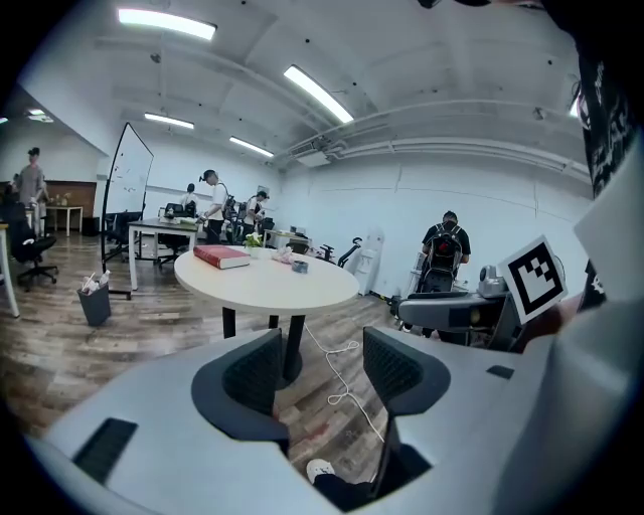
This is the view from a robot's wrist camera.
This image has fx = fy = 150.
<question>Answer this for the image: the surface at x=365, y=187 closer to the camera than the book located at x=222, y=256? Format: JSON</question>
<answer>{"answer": false}</answer>
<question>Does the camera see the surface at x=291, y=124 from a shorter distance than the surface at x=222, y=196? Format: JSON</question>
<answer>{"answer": false}</answer>
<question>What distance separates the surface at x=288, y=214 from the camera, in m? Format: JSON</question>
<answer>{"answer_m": 5.27}</answer>
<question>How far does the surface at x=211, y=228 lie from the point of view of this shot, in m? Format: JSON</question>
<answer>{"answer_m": 2.14}</answer>
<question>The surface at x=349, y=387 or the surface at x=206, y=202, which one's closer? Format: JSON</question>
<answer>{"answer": "surface at x=349, y=387"}</answer>
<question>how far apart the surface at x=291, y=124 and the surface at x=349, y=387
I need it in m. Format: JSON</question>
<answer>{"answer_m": 4.93}</answer>
